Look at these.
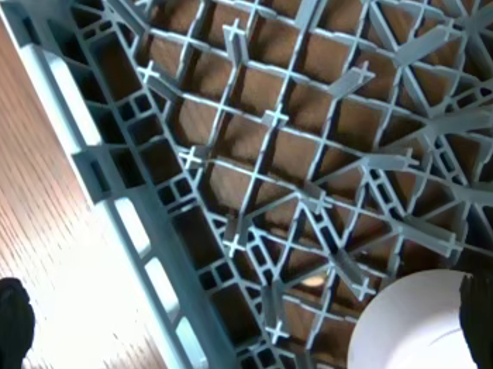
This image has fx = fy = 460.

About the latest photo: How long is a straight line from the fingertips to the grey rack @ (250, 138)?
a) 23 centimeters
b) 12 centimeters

a)

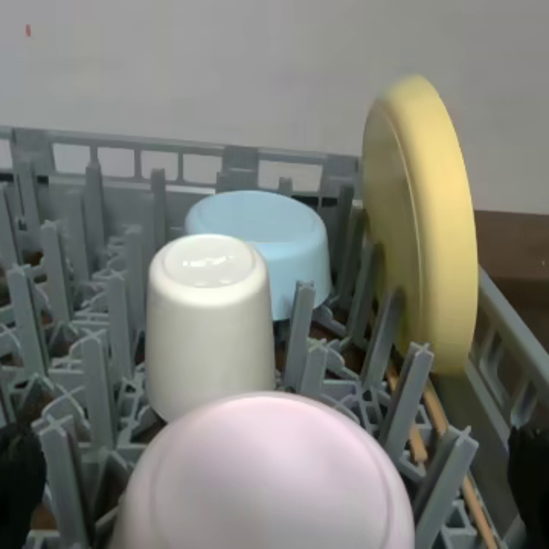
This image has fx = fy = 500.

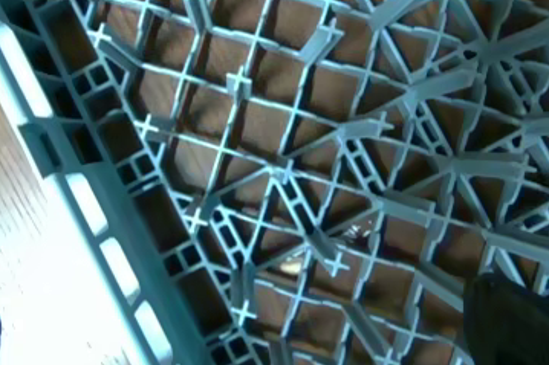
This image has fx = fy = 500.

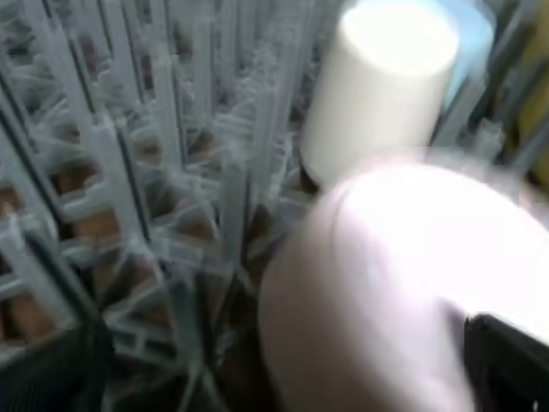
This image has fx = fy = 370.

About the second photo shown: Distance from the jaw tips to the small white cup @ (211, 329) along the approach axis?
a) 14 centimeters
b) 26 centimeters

a)

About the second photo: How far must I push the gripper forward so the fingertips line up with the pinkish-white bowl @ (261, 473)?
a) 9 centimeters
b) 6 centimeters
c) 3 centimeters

b)

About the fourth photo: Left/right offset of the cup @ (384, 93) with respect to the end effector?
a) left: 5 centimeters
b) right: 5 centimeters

b)

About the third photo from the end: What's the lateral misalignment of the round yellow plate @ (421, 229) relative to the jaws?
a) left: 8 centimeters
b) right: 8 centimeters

b)

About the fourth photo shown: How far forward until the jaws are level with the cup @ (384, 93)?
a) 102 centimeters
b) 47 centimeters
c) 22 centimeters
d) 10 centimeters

d)

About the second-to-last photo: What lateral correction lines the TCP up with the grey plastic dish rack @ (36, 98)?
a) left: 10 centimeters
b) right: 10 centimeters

a)

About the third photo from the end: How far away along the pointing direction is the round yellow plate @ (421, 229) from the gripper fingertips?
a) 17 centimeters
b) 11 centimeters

a)

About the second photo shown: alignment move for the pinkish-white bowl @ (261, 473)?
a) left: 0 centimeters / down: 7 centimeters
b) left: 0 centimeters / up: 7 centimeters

a)

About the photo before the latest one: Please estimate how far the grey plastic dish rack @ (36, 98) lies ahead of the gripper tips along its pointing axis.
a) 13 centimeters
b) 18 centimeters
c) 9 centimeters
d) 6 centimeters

b)

